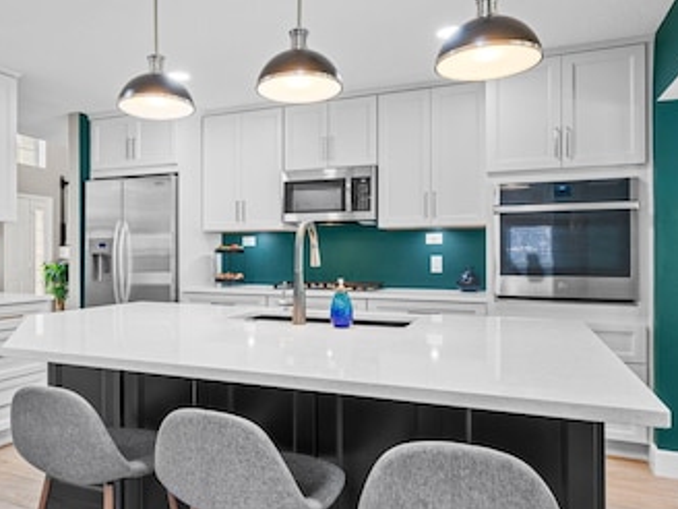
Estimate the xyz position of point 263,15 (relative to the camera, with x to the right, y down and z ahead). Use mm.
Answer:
(-416, -1271, 3111)

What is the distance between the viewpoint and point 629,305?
143 inches

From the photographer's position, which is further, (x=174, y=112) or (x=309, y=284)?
(x=309, y=284)

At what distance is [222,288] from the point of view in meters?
4.77

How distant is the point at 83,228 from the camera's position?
4996 mm

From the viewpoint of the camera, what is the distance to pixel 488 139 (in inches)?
154

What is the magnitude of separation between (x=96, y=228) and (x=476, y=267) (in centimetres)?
316

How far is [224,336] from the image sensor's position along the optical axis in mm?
2037

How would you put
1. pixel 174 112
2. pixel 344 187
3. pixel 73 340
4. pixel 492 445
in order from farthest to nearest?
1. pixel 344 187
2. pixel 174 112
3. pixel 73 340
4. pixel 492 445

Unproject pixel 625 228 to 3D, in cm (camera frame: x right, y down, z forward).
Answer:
(164, -15, 362)

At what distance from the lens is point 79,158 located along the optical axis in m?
5.04

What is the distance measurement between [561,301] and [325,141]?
6.60ft

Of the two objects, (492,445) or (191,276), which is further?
(191,276)

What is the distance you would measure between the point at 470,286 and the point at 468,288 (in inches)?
1.0

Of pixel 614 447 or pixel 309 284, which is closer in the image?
pixel 614 447

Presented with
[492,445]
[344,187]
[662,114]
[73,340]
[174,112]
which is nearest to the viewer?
[492,445]

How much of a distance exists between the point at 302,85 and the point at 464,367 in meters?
1.26

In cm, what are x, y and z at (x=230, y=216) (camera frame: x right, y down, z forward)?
(-92, -31, 479)

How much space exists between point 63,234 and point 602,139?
282 inches

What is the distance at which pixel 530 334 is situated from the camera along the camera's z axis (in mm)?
2225

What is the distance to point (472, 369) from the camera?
1.54 m

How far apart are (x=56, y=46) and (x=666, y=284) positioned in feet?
12.5

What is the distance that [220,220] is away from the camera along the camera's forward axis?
4815 mm
